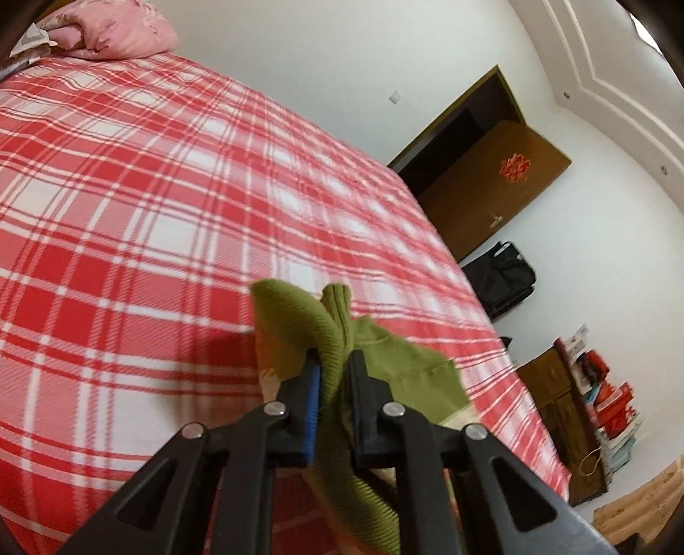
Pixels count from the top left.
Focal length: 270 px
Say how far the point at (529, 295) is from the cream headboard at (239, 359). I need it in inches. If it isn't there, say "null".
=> null
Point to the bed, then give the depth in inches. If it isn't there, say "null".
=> (123, 252), 6.5 inches
